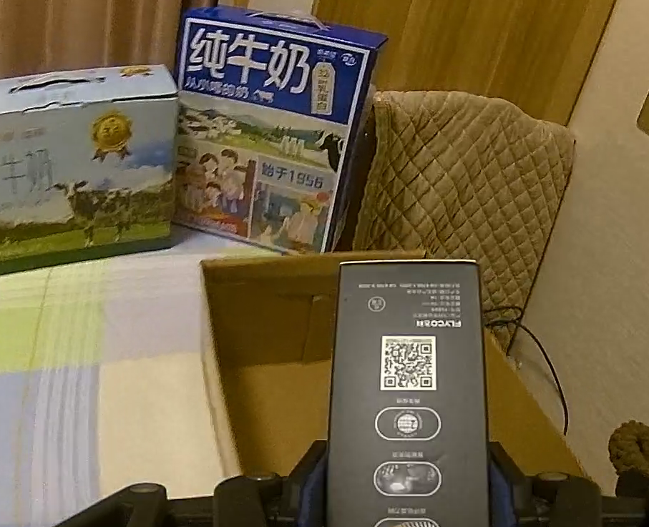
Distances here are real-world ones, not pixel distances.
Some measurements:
d(pixel (245, 54), pixel (567, 326)) ... 74 cm
pixel (391, 61) camera range ... 72 cm
pixel (637, 87) depth from viewpoint ... 74 cm
